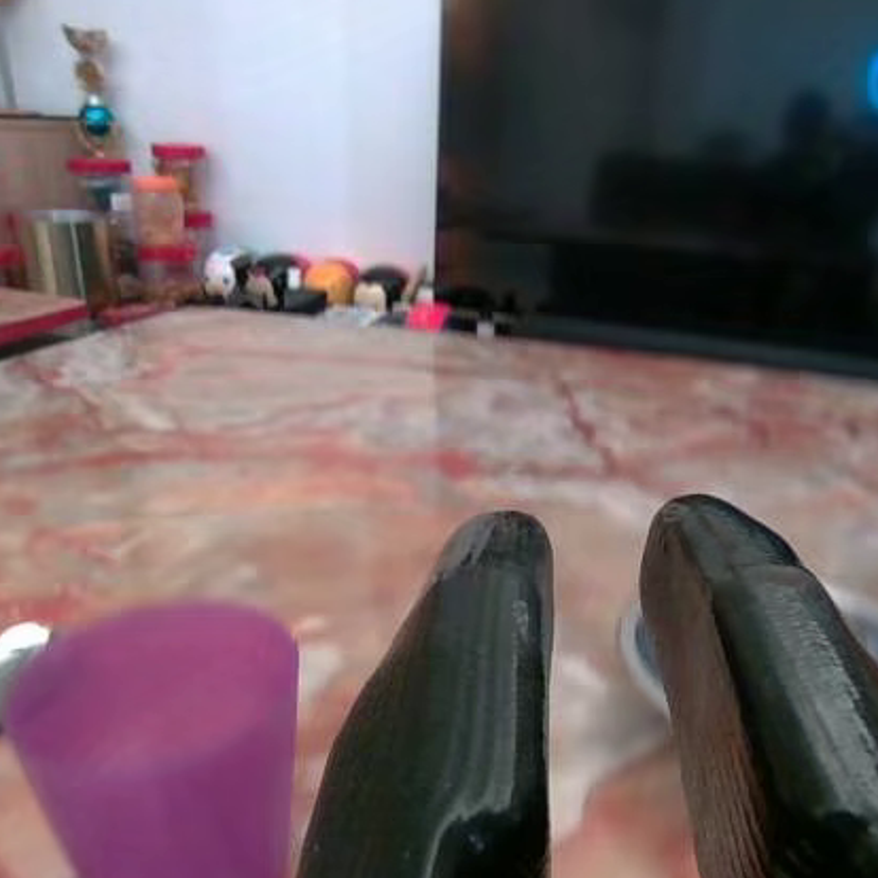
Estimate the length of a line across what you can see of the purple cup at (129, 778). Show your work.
Real size ≈ 6.7 cm
Edge pixels: (28, 778), (291, 778)
Size in pixels = 291 - 28 = 263 px
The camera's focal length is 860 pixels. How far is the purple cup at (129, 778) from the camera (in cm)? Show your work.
Distance = focal length · real size / size in pixels = 860 · 6.7 / 263 = 21.9 cm
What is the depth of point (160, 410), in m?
0.675
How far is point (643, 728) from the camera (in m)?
0.351
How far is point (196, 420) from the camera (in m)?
0.658
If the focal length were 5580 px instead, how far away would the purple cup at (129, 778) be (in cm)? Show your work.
Distance = focal length · real size / size in pixels = 5580 · 6.7 / 263 = 142.2 cm
